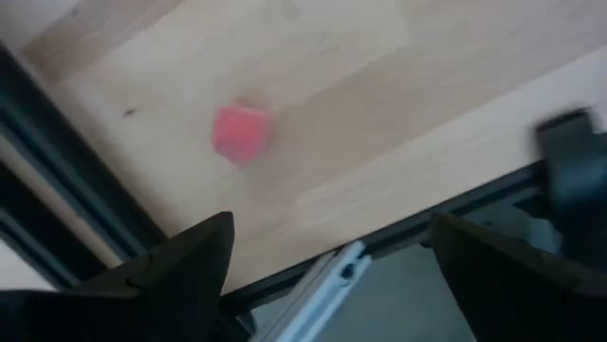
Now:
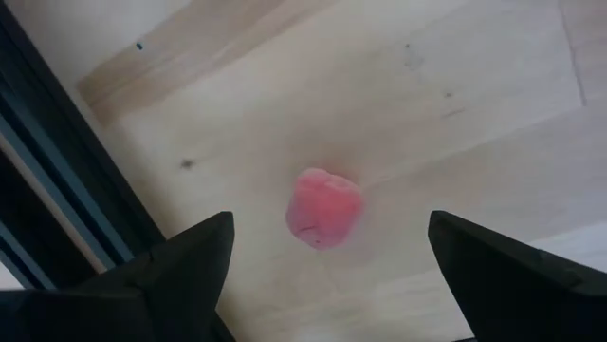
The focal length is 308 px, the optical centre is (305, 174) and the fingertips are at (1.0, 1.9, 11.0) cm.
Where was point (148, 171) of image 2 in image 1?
[97, 122]
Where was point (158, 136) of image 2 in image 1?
[101, 90]
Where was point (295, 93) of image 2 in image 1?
[206, 46]
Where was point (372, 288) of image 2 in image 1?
[290, 200]
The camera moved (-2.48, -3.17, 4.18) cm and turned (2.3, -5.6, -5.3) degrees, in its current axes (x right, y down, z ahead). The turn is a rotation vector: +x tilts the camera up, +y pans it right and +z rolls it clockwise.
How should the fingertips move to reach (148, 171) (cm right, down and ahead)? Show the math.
Same point in image 1: (97, 122)
Lens distortion: small
Without the rotation = (97, 122) rotated by (-2.3, 5.6, 5.3) degrees = (144, 121)
Disparity in y = 121 − 171 = -50 px
Pixels from centre = 121 − 174 = -53 px
Depth = (focal length × move down − pixels from centre × move ahead) / disparity = (308 × (-3.17) − (-53) × 4.18) / (-50) = (-976.36 − (-221.54)) / (-50) = -754.82 / (-50) = 15.1 cm
Right of the camera = (x − centre x) × depth / focal length = (148 − 305) × 15.1 / 308 = -7.7 cm
Down from the camera = (y − centre y) × depth / focal length = (171 − 174) × 15.1 / 308 = -0.1 cm
Offset = (right, down, depth) − fingertips = (-7.7, -0.1, 15.1) − (1.0, 1.9, 11.0) = (-8.7, -2.0, 4.1) cm
If I closed now, would that point be between the fingertips? no
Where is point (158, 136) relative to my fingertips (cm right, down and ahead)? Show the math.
Same point in image 1: (101, 90)
Lens distortion: small
Without the rotation = (101, 90) rotated by (-2.3, 5.6, 5.3) degrees = (151, 91)
Disparity in y = 91 − 136 = -45 px
Pixels from centre = 91 − 174 = -83 px
Depth = (focal length × move down − pixels from centre × move ahead) / disparity = (308 × (-3.17) − (-83) × 4.18) / (-45) = (-976.36 − (-346.94)) / (-45) = -629.42 / (-45) = 14.0 cm
Right of the camera = (x − centre x) × depth / focal length = (158 − 305) × 14.0 / 308 = -6.7 cm
Down from the camera = (y − centre y) × depth / focal length = (136 − 174) × 14.0 / 308 = -1.7 cm
Offset = (right, down, depth) − fingertips = (-6.7, -1.7, 14.0) − (1.0, 1.9, 11.0) = (-7.7, -3.6, 3.0) cm
If I closed now, would that point be between the fingertips? no
